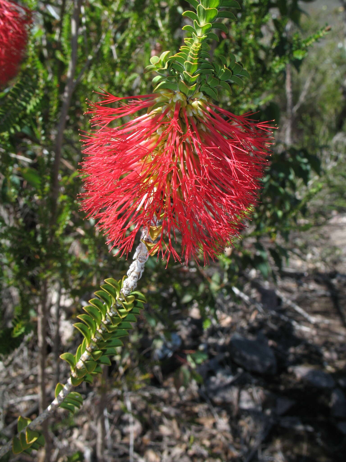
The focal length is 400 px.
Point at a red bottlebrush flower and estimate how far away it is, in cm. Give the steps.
Pixel: (172, 172)
Opposite edges: (83, 166), (260, 177)
Size in pixels = sqrt((260 - 83)^2 + (177 - 166)^2) = 177 px
Physical size ≈ 7.0 cm
Distance from the camera = focal length * physical size / size in pixels = 400 * 7.0 / 177 = 15.8 cm
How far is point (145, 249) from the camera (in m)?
0.149
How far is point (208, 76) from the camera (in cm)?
15.0
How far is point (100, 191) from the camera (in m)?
0.161
